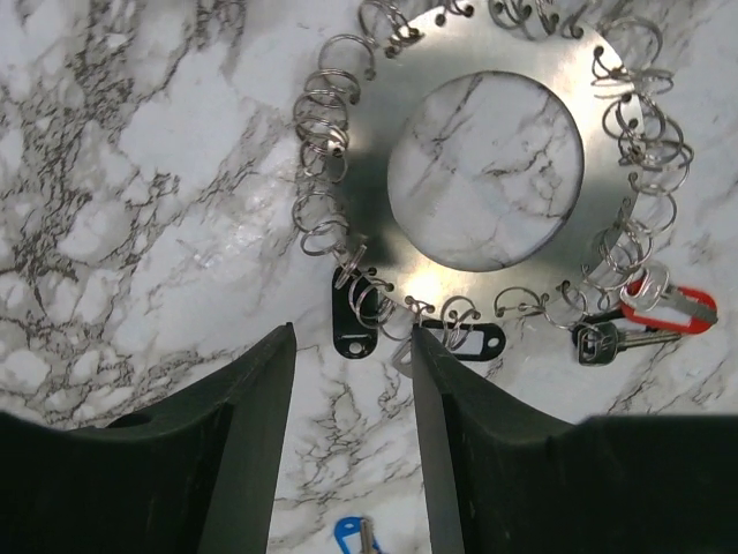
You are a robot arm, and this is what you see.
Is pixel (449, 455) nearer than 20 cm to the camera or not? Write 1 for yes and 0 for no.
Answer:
1
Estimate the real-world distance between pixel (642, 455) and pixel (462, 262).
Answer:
18.7 cm.
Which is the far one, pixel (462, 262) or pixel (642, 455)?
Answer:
Pixel (462, 262).
